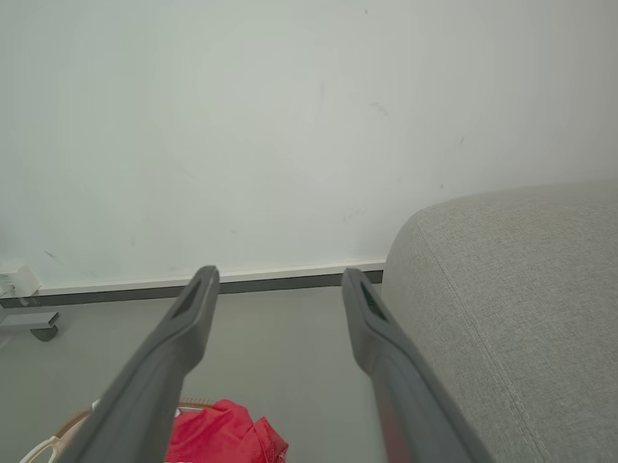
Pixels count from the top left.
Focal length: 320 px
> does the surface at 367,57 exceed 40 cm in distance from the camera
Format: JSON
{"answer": true}
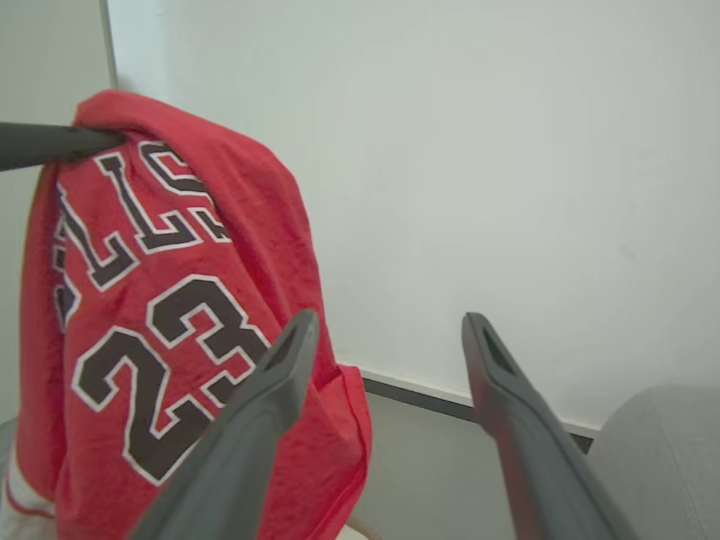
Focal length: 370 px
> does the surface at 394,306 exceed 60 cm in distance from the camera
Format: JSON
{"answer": true}
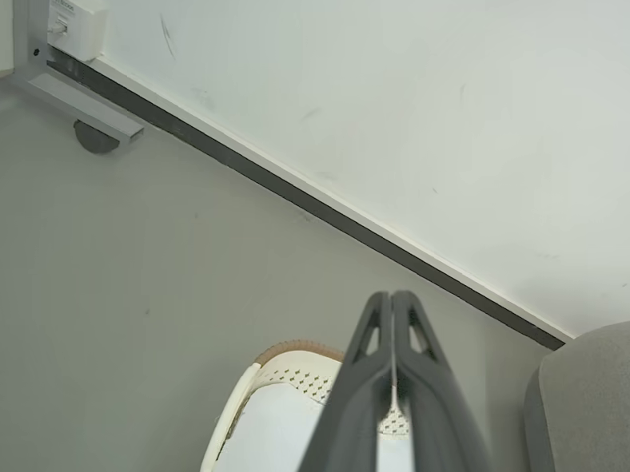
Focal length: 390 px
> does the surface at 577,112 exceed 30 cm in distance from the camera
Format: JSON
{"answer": true}
